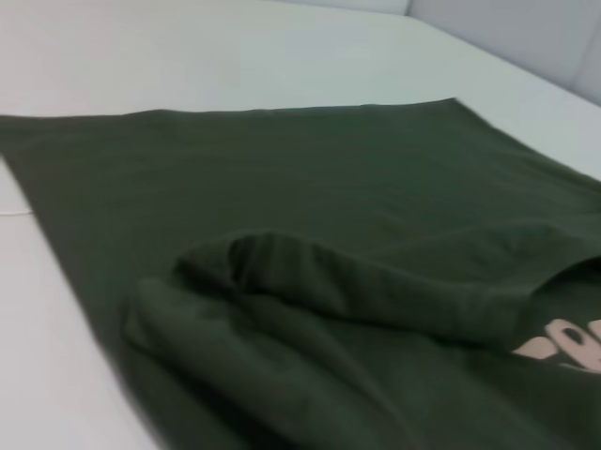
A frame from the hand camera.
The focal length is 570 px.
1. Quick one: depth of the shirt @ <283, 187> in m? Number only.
0.425
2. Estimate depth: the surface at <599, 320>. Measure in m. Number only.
0.360
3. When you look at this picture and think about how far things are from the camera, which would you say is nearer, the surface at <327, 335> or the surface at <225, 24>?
surface at <327, 335>
